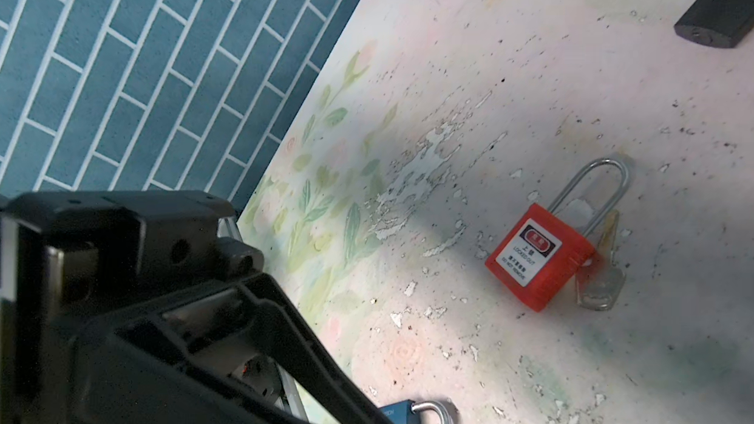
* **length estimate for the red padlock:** 9 cm.
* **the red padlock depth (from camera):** 23 cm.
